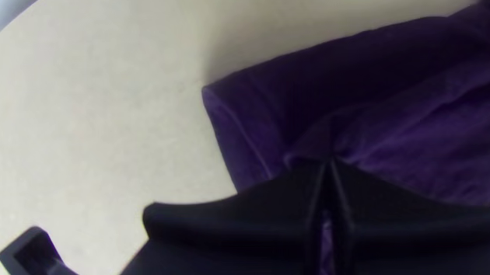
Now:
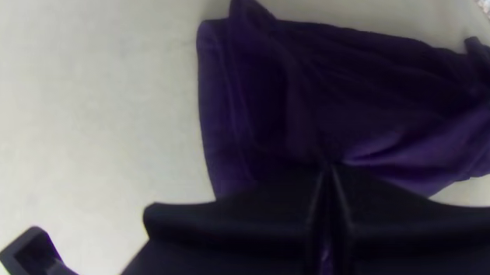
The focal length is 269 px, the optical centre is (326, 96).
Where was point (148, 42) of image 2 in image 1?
[159, 85]
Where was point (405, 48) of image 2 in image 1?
[429, 37]
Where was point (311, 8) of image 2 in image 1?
[321, 15]
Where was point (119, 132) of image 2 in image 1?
[146, 176]
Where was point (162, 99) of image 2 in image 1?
[181, 138]
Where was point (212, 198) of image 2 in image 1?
hidden
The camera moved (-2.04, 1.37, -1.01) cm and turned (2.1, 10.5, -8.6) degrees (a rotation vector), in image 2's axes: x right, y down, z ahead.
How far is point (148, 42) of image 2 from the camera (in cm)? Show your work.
Same point in image 1: (159, 85)
Lens distortion: too large to triangulate
Depth by eye: about 13.6 cm
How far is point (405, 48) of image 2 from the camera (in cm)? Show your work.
Same point in image 1: (429, 37)
Lens distortion: too large to triangulate
Depth by eye: about 24.8 cm
